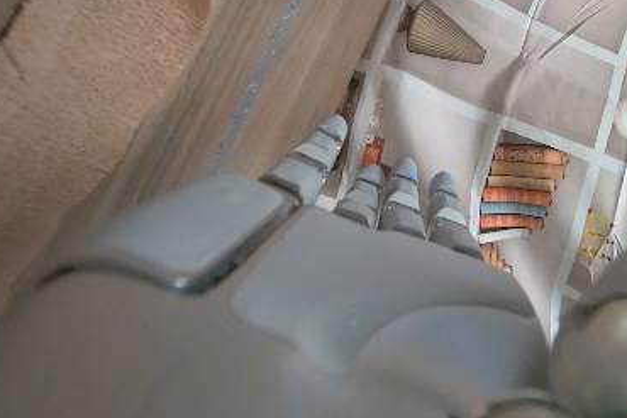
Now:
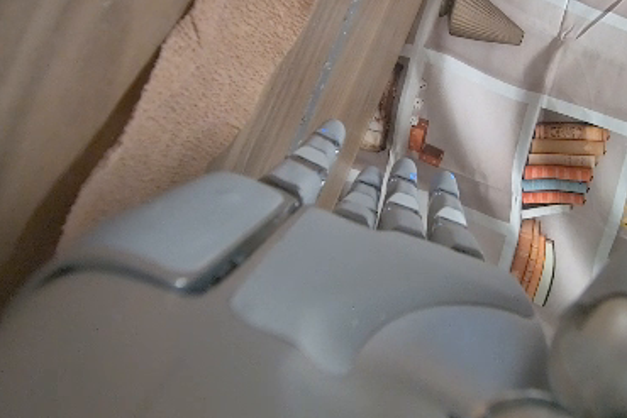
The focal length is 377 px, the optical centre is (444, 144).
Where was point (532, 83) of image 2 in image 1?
[493, 104]
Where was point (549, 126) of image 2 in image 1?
[510, 147]
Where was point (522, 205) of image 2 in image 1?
[481, 229]
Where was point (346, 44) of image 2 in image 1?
[277, 64]
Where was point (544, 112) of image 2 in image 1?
[505, 133]
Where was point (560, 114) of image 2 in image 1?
[520, 136]
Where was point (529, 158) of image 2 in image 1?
[489, 180]
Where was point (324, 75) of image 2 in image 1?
[248, 98]
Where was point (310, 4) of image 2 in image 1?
[201, 28]
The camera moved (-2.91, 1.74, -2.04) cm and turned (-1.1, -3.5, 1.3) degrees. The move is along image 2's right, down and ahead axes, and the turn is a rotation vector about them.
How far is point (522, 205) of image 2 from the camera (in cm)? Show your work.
Same point in image 1: (481, 229)
Lens distortion: small, but non-square pixels can throw off triangulation
Depth ~ 56.8 cm
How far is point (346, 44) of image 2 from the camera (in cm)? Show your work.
Same point in image 1: (277, 64)
Lens distortion: small, but non-square pixels can throw off triangulation
Depth ~ 31.5 cm
